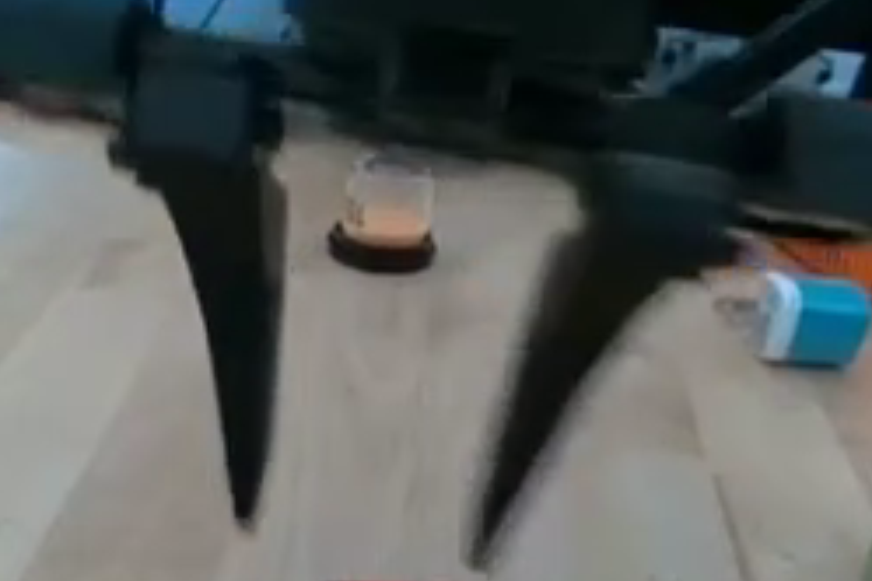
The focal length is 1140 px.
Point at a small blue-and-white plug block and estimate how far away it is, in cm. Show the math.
Position in the image: (810, 320)
Edge pixels: (756, 317), (871, 326)
Span in the image = √((871 − 756)² + (326 − 317)²) = 115 px
Real span ≈ 4.0 cm
Distance = focal length × real span ÷ span in the image = 1140 × 4.0 ÷ 115 = 39.7 cm
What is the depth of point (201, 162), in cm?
20.3
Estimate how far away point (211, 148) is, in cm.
20.2
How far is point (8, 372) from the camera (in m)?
0.38
